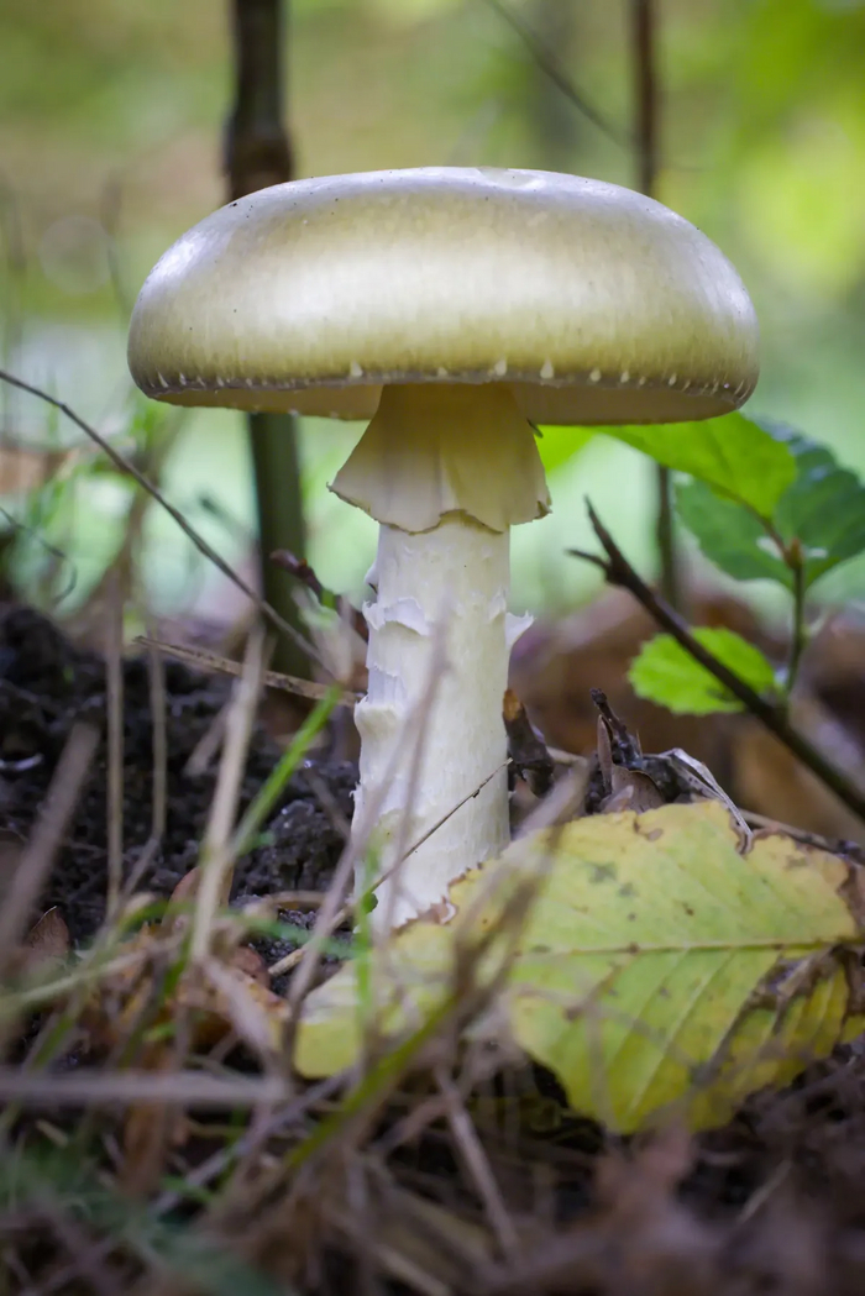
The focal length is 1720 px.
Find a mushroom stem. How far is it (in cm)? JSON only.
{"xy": [423, 596], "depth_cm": 27.8}
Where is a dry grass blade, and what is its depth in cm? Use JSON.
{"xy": [365, 830], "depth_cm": 20.2}
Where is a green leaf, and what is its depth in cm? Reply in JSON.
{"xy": [722, 456], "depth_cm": 30.2}
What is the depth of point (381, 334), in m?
0.234
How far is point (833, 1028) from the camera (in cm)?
22.5
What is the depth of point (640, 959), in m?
0.221
